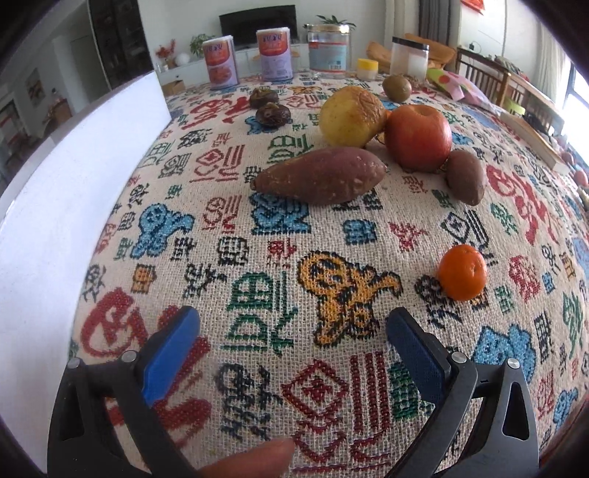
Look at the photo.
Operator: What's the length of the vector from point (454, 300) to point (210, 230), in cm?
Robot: 17.2cm
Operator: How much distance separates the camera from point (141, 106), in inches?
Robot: 8.4in
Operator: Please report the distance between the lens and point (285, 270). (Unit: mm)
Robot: 134mm
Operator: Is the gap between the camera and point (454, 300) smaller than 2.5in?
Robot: no
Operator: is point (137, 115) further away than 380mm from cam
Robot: no
